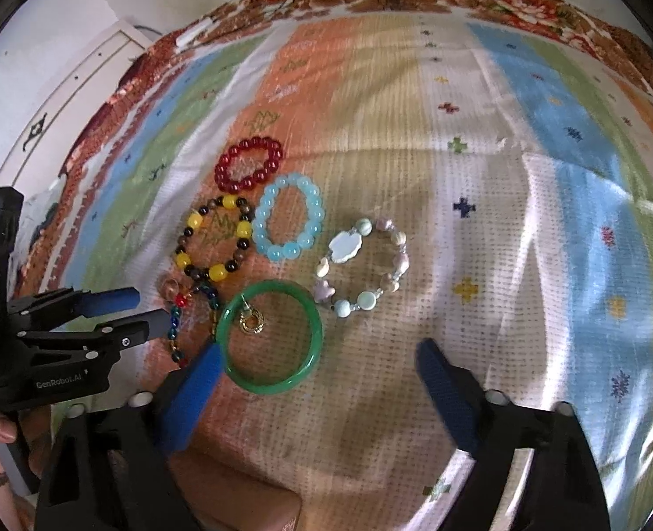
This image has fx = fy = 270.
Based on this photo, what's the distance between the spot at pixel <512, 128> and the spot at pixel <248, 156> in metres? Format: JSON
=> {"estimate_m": 0.248}
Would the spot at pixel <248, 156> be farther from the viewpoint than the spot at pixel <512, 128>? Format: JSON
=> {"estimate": true}
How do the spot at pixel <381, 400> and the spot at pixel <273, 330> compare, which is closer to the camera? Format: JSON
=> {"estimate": "spot at pixel <381, 400>"}
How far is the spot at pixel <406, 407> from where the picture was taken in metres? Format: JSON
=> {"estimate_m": 0.126}
